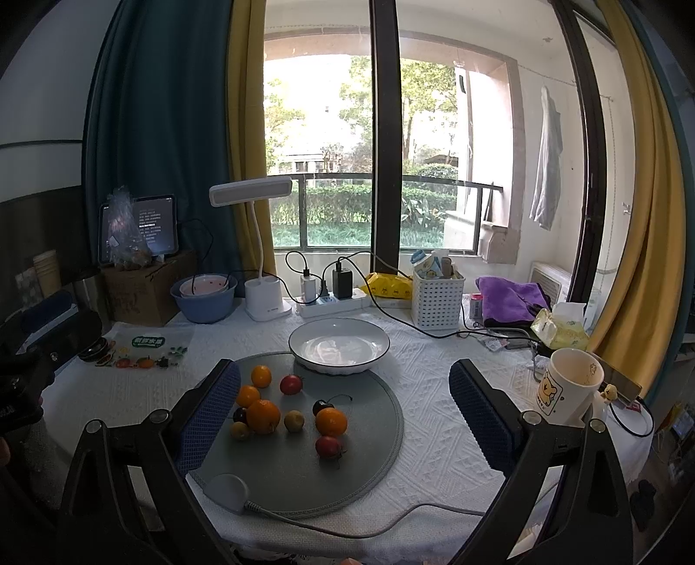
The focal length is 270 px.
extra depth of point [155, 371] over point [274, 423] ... 4 in
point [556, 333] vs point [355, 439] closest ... Point [355, 439]
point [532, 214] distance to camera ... 56 in
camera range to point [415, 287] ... 22 in
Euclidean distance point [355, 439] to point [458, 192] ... 89 in
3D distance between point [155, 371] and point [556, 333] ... 29 in
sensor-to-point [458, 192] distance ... 82 in
